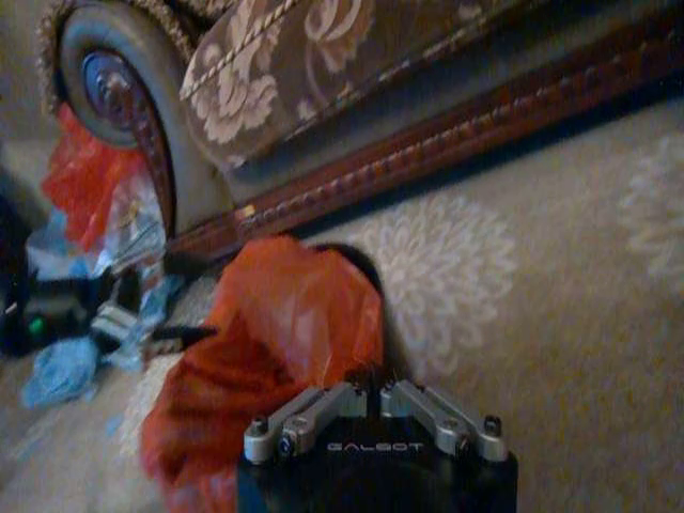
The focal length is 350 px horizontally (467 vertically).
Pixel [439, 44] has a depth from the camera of 23.2 in.
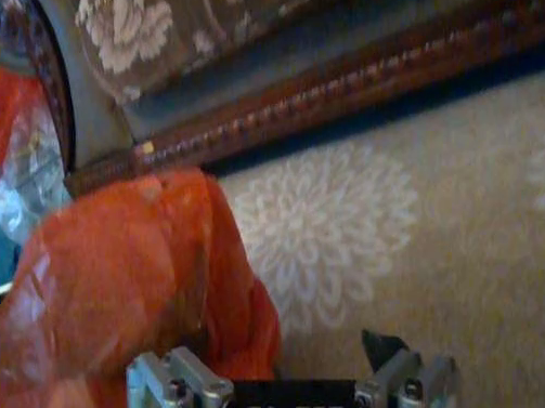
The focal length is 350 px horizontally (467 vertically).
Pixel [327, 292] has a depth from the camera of 21.7 in.
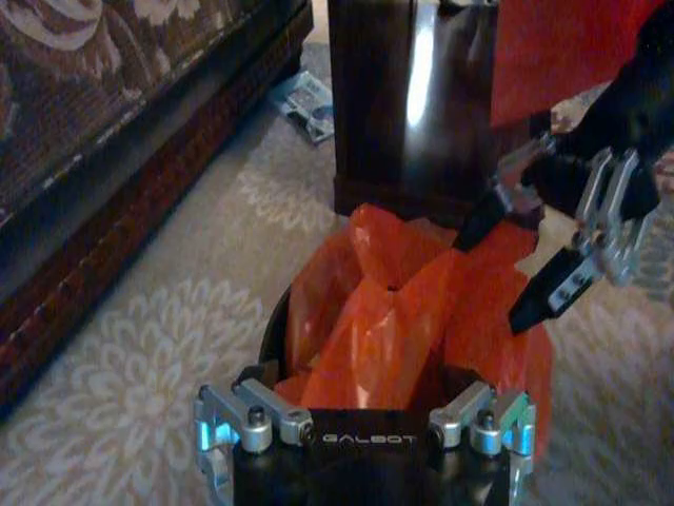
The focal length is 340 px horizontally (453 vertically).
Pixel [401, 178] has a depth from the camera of 29.4 in.
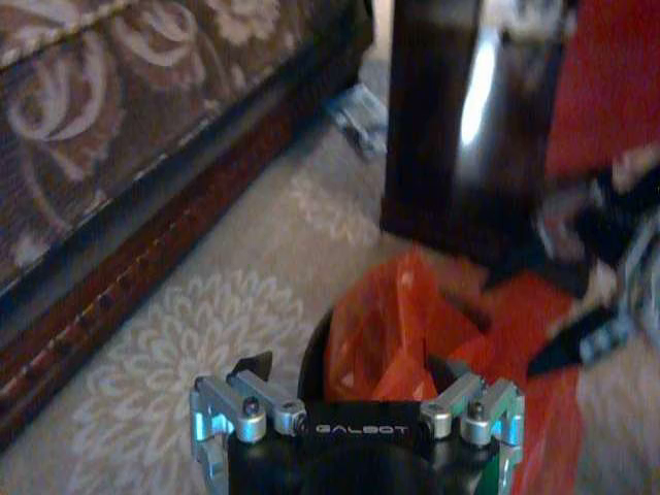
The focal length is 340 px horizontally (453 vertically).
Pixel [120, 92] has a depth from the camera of 18.7 in.
